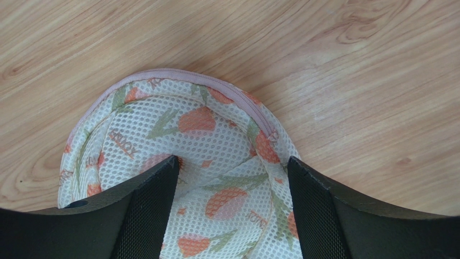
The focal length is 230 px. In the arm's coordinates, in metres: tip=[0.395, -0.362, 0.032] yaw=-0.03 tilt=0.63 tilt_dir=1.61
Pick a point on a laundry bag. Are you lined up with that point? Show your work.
Laundry bag: at (171, 112)
Where the gripper would land if lowered straight down: (232, 160)
Error right in the picture ~ -0.037 m
Error up in the picture ~ 0.032 m
Picture right, in the arm's axes = (cos(yaw), sin(yaw)) = (cos(-0.03), sin(-0.03)) = (1.000, -0.030)
Picture up, in the arm's axes = (-sin(yaw), cos(yaw)) = (0.030, 1.000)
Move = error right * picture right + error up * picture up = -0.037 * (1.000, -0.030) + 0.032 * (0.030, 1.000) = (-0.036, 0.033) m
Target = tip + move = (0.395, -0.362) + (-0.036, 0.033) = (0.359, -0.329) m
Length of the move = sqrt((-0.036)**2 + 0.033**2) = 0.049 m
Lined up (within 0.02 m)? 0.049 >= 0.02, so no
